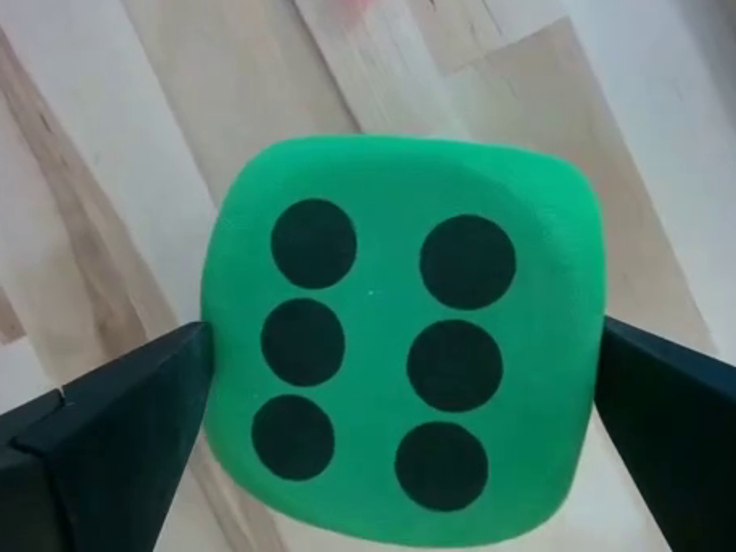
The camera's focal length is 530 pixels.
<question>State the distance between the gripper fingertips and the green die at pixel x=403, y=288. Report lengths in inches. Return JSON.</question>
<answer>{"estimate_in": 0.8}</answer>
